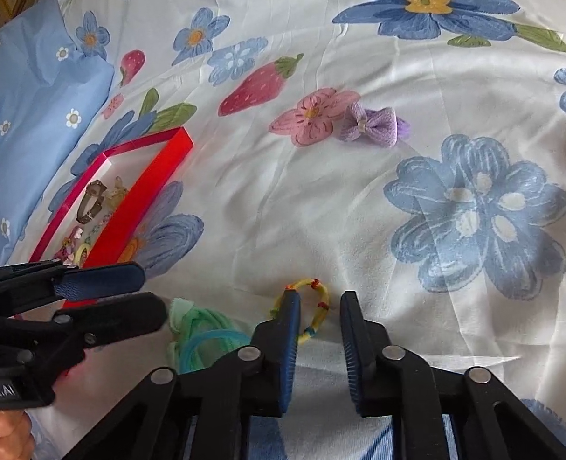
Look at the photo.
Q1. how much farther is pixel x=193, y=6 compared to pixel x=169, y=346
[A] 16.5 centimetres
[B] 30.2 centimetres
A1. [B] 30.2 centimetres

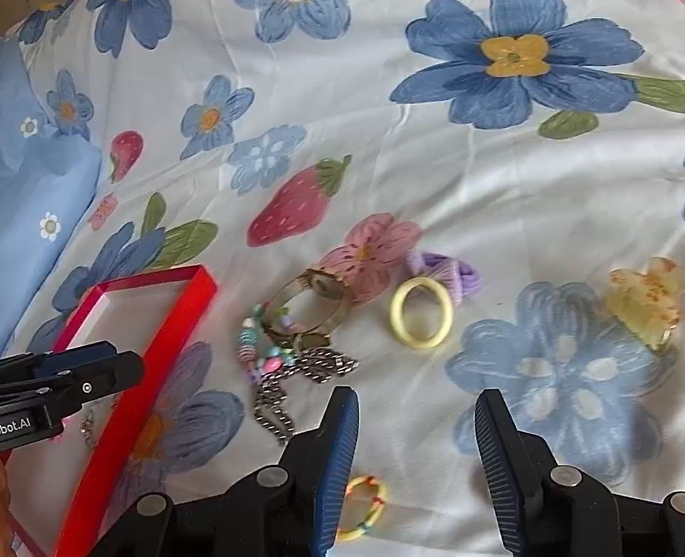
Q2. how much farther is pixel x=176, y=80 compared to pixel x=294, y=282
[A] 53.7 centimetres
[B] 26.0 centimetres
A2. [B] 26.0 centimetres

